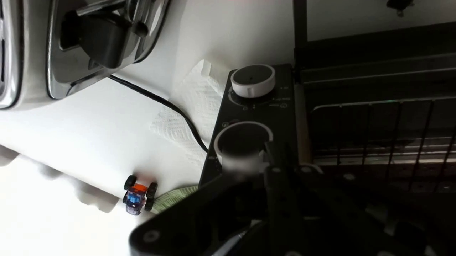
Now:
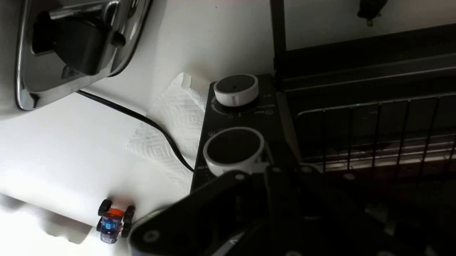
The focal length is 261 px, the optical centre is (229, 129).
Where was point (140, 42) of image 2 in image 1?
[163, 29]
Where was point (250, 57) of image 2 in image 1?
[271, 46]
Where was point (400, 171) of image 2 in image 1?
[420, 169]
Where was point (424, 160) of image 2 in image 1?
[446, 160]
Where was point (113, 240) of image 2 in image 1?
[137, 212]
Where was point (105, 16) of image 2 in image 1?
[129, 7]
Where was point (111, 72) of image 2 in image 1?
[135, 59]
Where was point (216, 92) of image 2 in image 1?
[233, 83]
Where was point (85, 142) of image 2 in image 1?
[113, 122]
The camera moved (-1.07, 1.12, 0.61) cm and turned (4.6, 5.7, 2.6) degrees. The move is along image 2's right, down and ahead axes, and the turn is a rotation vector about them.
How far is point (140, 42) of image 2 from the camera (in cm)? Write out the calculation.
In image 1: (163, 29)
Lens distortion: small
Corrected for the turn = (163, 29) rotated by (-4.6, -5.7, -2.6) degrees = (133, 53)
Disparity in y = 53 - 42 = 11 px
Pixels from centre = 53 - 129 = -76 px
Depth = (focal length * move down - pixels from centre * move ahead) / disparity = (261 * 1.12 - (-76) * 0.61) / 11 = (292.32 - (-46.36)) / 11 = 338.68 / 11 = 30.8 cm
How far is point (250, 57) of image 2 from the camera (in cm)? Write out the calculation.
In image 1: (271, 46)
Lens distortion: small
Corrected for the turn = (271, 46) rotated by (-4.6, -5.7, -2.6) degrees = (241, 68)
Disparity in y = 68 - 57 = 11 px
Pixels from centre = 68 - 129 = -61 px
Depth = (focal length * move down - pixels from centre * move ahead) / disparity = (261 * 1.12 - (-61) * 0.61) / 11 = (292.32 - (-37.21)) / 11 = 329.53 / 11 = 30.0 cm
